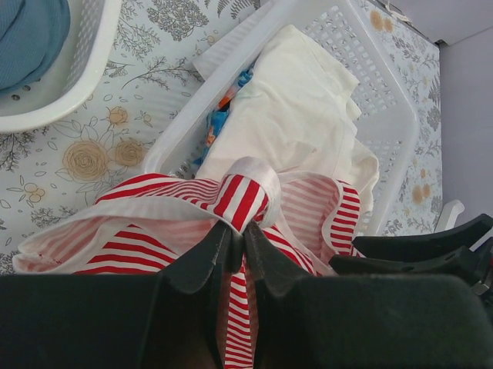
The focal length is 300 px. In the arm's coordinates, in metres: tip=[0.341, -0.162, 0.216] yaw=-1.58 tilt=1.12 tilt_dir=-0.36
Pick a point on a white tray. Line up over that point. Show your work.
White tray: at (385, 123)
Where the gripper would land: (130, 224)
Gap right in the picture ≈ 0.337 m
Gap up in the picture ≈ 0.152 m
Picture right, in the arm's axes = (cos(yaw), sin(yaw)) = (cos(-1.58), sin(-1.58)) = (-0.009, -1.000)
Picture up, in the arm's axes = (-sin(yaw), cos(yaw)) = (1.000, -0.009)
Move = gap right · picture right + gap up · picture up = 0.337 · (-0.009, -1.000) + 0.152 · (1.000, -0.009) = (0.149, -0.338) m
Target = tip + move = (0.341, -0.162) + (0.149, -0.338) = (0.490, -0.500) m
Distance to move = √(0.149² + (-0.338)²) = 0.369 m
Lined up before moving (within 0.02 m)? 0.369 ≥ 0.02, so no
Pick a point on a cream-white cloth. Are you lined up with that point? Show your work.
Cream-white cloth: at (293, 115)
Where the gripper would land: (130, 224)
Gap right in the picture ≈ 0.173 m
Gap up in the picture ≈ 0.135 m
Picture right, in the arm's axes = (cos(yaw), sin(yaw)) = (cos(-1.58), sin(-1.58)) = (-0.009, -1.000)
Picture up, in the arm's axes = (-sin(yaw), cos(yaw)) = (1.000, -0.009)
Move = gap right · picture right + gap up · picture up = 0.173 · (-0.009, -1.000) + 0.135 · (1.000, -0.009) = (0.133, -0.174) m
Target = tip + move = (0.341, -0.162) + (0.133, -0.174) = (0.474, -0.336) m
Distance to move = √(0.133² + (-0.174)²) = 0.219 m
Lined up (within 0.02 m)? 0.219 ≥ 0.02, so no
